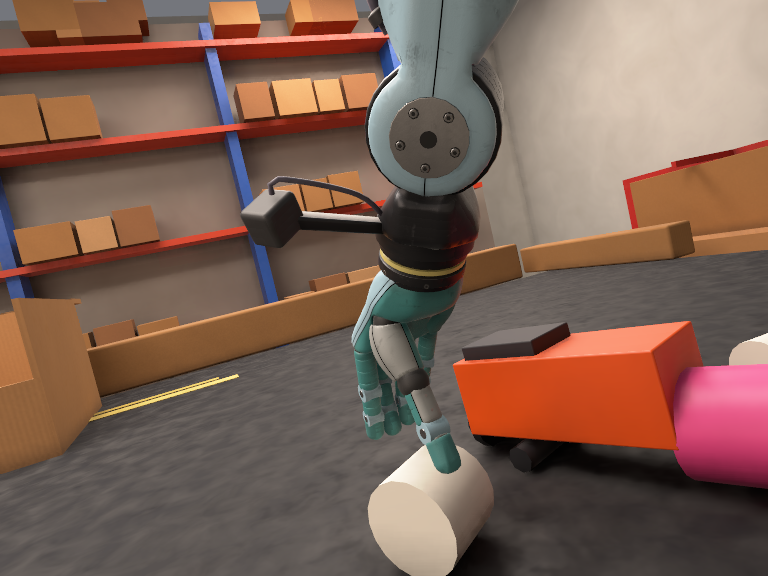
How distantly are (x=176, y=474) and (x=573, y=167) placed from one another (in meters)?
4.129

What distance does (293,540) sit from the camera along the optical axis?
0.451 m

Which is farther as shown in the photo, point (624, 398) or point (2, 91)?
point (2, 91)

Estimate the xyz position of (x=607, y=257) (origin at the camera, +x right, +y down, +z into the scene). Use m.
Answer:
(0.881, -0.120, 1.927)

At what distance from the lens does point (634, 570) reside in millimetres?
318

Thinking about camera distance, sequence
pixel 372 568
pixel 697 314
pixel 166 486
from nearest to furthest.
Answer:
pixel 372 568
pixel 166 486
pixel 697 314

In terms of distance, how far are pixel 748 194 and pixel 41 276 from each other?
11.140 feet

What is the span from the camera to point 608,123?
3.726m

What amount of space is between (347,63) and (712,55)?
2.295 m

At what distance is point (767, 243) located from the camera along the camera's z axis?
1691mm

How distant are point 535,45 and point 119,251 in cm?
366.2

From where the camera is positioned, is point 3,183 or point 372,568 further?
point 3,183

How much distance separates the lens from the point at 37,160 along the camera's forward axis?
8.679 ft

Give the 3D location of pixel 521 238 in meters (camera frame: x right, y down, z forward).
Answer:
(1.333, -0.480, 4.740)

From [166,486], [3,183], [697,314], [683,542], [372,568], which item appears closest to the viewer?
[683,542]

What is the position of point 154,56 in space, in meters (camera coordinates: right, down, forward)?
(-1.332, -1.344, 2.838)

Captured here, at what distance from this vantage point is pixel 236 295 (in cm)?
309.0

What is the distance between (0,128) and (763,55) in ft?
13.330

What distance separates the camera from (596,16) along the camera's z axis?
3.604 metres

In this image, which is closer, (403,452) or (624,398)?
(624,398)

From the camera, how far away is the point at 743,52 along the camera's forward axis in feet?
9.215

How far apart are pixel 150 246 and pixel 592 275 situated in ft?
7.433

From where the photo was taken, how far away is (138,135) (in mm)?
2708
